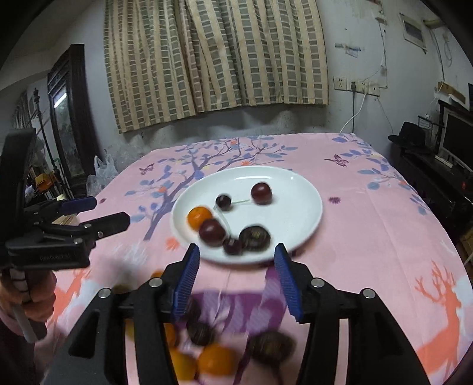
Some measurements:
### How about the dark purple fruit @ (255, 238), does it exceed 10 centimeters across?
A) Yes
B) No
B)

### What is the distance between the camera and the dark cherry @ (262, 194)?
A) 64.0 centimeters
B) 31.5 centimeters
B)

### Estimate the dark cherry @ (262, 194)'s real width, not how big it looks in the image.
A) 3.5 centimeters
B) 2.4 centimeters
A)

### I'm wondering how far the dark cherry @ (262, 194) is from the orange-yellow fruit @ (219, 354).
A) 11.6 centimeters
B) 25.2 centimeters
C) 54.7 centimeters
B)

